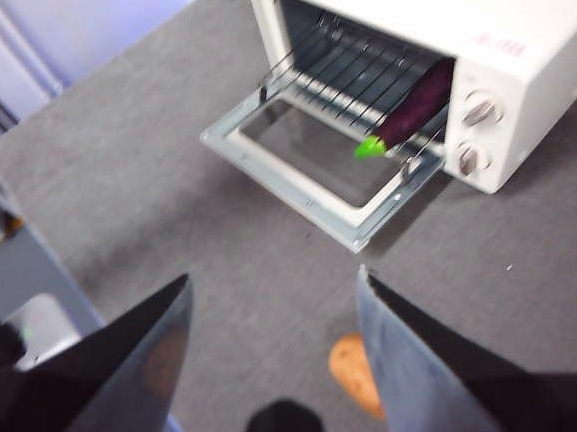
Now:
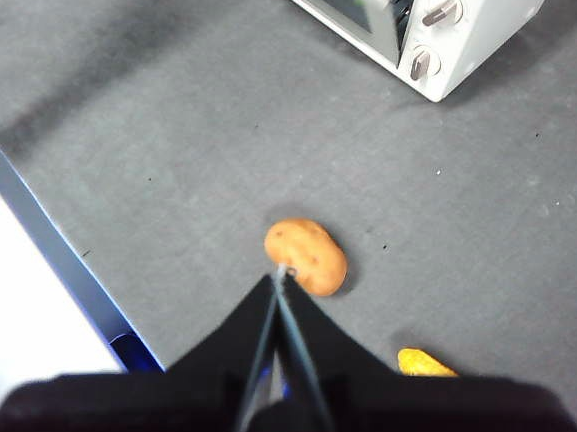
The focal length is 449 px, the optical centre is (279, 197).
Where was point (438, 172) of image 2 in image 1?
[509, 267]
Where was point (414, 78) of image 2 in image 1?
[464, 173]
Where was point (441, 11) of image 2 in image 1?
[480, 113]
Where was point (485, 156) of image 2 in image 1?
[558, 244]
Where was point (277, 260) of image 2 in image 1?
[345, 384]
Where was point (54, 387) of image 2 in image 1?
on the gripper
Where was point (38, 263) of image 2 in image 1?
hidden
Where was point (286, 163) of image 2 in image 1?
[343, 270]
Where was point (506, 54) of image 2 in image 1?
[560, 133]
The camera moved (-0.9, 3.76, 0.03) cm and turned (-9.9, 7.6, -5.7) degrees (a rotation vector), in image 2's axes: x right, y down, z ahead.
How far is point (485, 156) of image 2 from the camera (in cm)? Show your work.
In image 1: (558, 244)
Lens distortion: small
Without the rotation = (558, 244) rotated by (9.9, -7.6, 5.7) degrees = (478, 188)
Disparity in y = 188 - 156 = 32 px
Pixels from centre = 188 - 197 = -9 px
Depth = (focal length × move down - pixels from centre × move ahead) / disparity = (449 × 3.76 - (-9) × 0.03) / 32 = (1688.24 - (-0.27)) / 32 = 1688.51 / 32 = 52.8 cm
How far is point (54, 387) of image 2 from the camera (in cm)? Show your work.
In image 1: it moves with the camera, so can't triangulate
Depth ≈ 5.5 cm
